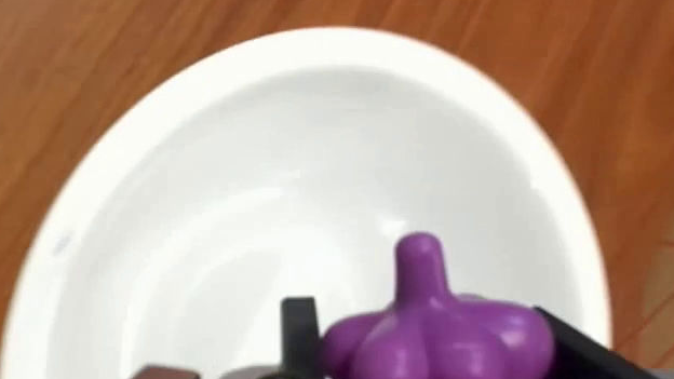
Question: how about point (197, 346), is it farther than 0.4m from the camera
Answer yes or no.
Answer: no

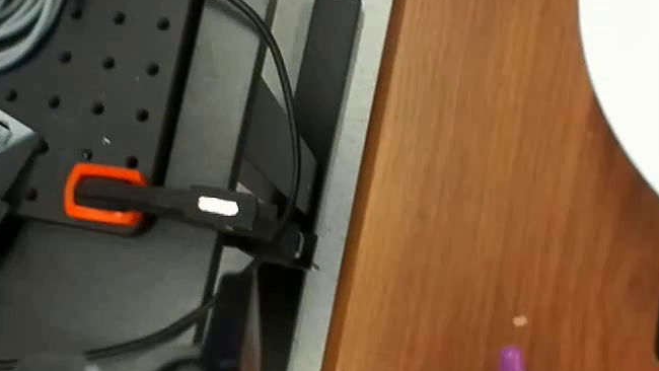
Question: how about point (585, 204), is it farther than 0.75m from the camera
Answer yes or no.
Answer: no

